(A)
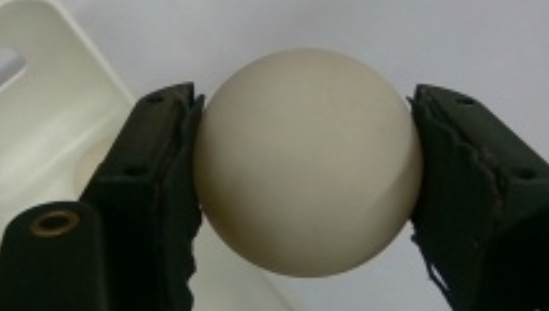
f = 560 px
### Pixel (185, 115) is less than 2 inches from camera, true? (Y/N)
N

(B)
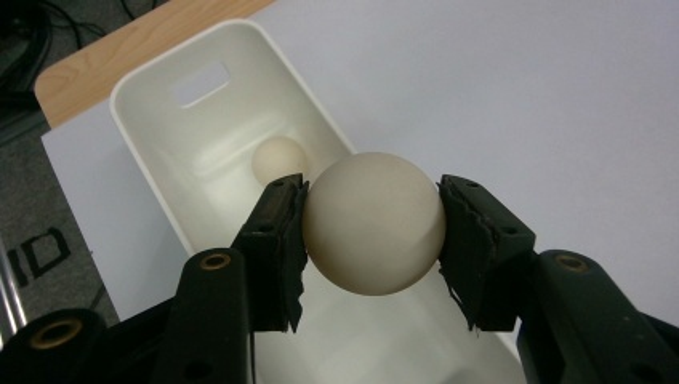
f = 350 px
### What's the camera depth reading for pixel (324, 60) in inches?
around 12.2 inches

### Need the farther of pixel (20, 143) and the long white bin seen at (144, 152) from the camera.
pixel (20, 143)

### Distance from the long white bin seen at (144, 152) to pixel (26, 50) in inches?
around 56.9 inches

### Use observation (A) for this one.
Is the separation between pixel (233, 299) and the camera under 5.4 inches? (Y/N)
N

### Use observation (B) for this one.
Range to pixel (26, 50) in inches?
around 46.4 inches

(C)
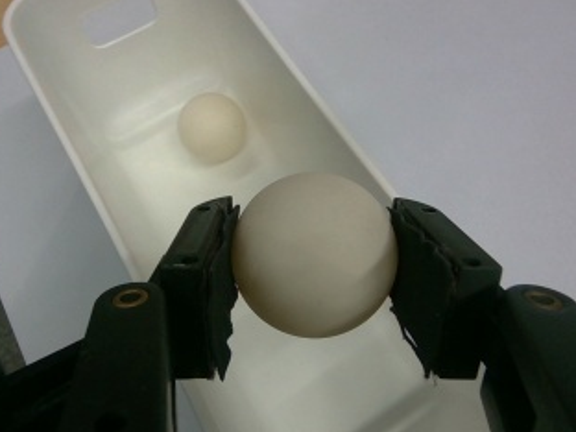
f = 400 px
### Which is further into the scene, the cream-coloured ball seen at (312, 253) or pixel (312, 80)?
pixel (312, 80)

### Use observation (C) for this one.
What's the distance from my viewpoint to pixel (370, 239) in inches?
around 3.6 inches

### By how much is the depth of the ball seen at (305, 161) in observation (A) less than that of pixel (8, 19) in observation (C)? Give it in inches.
3.5 inches

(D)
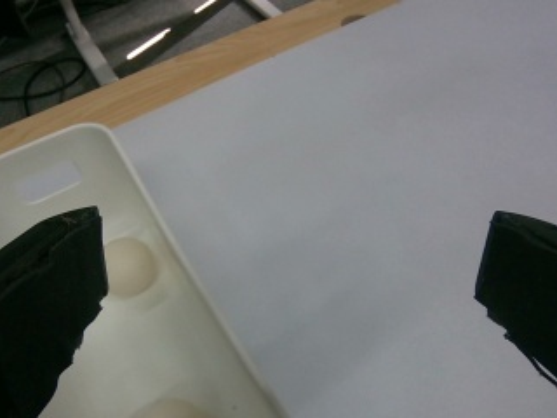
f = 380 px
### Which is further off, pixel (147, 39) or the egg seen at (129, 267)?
pixel (147, 39)

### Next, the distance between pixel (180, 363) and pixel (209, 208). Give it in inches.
around 4.8 inches

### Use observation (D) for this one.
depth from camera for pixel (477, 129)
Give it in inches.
around 14.4 inches

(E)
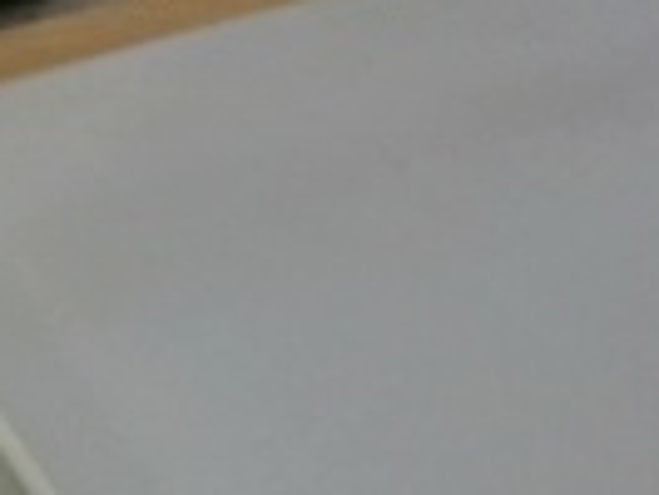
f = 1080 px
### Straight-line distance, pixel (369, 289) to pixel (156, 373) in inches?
around 2.9 inches

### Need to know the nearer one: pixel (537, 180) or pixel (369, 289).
pixel (369, 289)

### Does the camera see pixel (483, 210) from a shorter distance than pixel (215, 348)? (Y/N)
N

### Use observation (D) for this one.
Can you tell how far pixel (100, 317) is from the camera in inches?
around 10.0 inches

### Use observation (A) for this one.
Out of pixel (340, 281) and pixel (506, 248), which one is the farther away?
pixel (340, 281)

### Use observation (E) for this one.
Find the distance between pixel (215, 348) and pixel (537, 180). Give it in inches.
around 5.7 inches

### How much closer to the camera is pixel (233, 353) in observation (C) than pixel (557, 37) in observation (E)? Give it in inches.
11.1 inches

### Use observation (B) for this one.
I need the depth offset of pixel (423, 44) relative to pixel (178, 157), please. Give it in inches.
around 2.2 inches

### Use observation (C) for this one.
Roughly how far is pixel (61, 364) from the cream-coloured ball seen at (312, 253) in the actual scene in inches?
around 2.0 inches

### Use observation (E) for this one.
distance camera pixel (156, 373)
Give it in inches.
around 11.7 inches

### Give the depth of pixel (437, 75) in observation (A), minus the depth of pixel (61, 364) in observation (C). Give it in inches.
9.0 inches

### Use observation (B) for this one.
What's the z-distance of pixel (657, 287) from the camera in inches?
around 9.1 inches

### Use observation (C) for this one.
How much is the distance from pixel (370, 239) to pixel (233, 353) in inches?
around 6.0 inches

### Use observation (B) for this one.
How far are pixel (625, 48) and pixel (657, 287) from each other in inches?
around 7.8 inches

